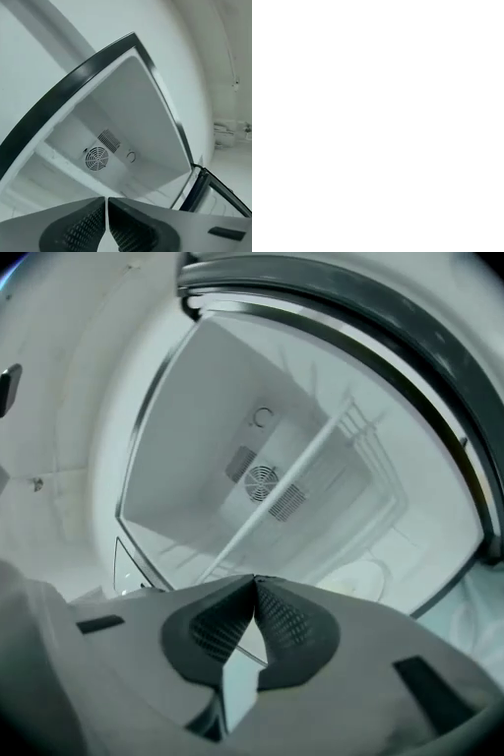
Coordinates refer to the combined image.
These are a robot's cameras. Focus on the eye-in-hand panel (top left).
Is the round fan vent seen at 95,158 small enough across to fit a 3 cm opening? No
